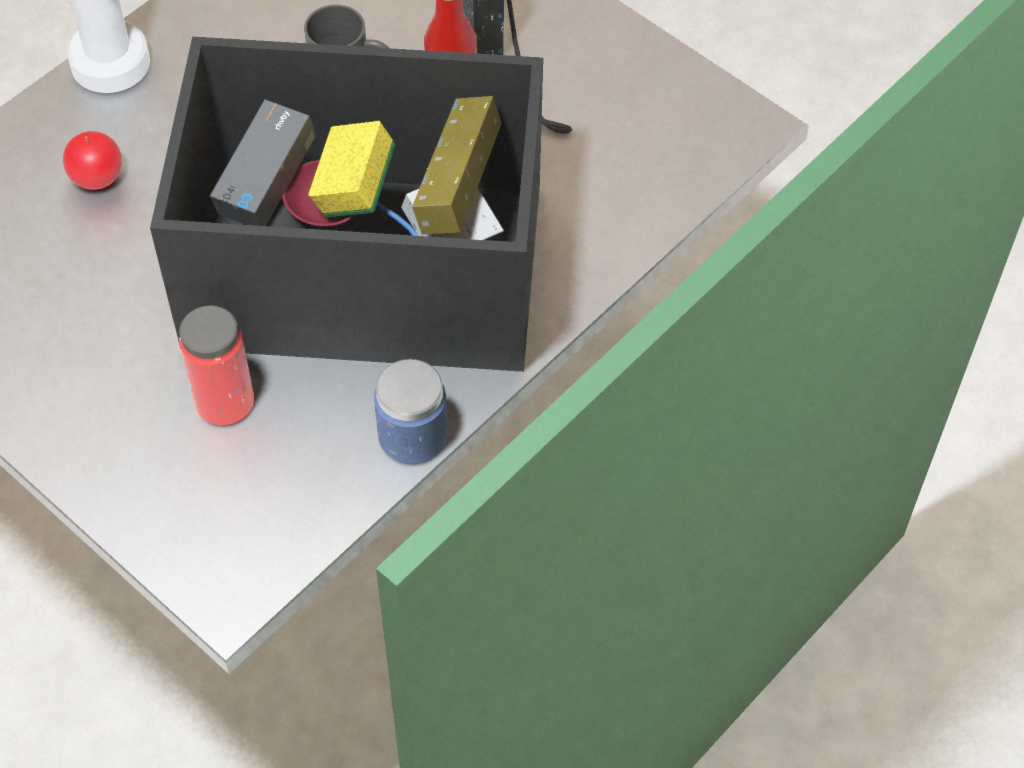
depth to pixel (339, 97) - 212 centimeters
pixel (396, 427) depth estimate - 198 centimeters
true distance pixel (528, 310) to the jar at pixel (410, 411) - 23 centimeters
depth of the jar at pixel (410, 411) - 196 centimeters
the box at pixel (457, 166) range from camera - 200 centimeters
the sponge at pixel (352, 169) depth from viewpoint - 200 centimeters
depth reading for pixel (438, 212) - 197 centimeters
